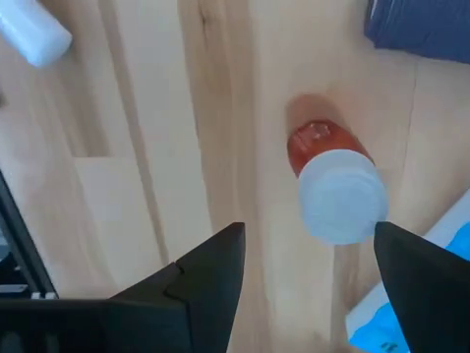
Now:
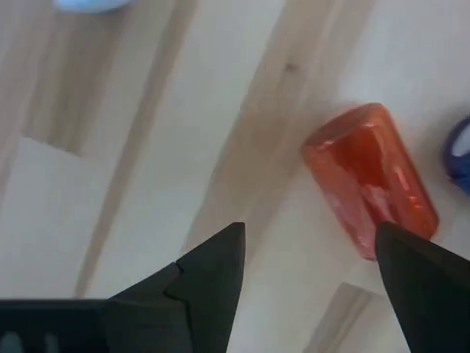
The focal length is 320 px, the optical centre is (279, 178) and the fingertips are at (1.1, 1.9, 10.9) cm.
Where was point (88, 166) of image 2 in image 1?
[119, 161]
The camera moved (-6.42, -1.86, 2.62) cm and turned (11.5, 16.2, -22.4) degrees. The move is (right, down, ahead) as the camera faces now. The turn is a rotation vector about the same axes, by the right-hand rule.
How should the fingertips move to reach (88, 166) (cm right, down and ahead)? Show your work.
In image 1: (119, 161)
Lens distortion: small
With the camera's turn undone = (119, 161) rotated by (-11.5, -16.2, 22.4) degrees = (-1, 136)
Parallax in x = -1 - 88 = -89 px
Pixels from centre = -1 - 279 = -280 px
Depth = (focal length · move right - pixels from centre · move ahead) / parallax = (320 · (-6.42) - (-280) · 2.62) / (-89) = (-2054.4 - (-733.6)) / (-89) = -1320.8 / (-89) = 14.8 cm
Right of the camera = (x - centre x) · depth / focal length = (88 - 279) · 14.8 / 320 = -8.8 cm
Down from the camera = (y - centre y) · depth / focal length = (166 - 178) · 14.8 / 320 = -0.6 cm
Offset = (right, down, depth) - fingertips = (-8.8, -0.6, 14.8) - (1.1, 1.9, 10.9) = (-9.9, -2.5, 3.9) cm
Would closing now pinch that exact spot? no
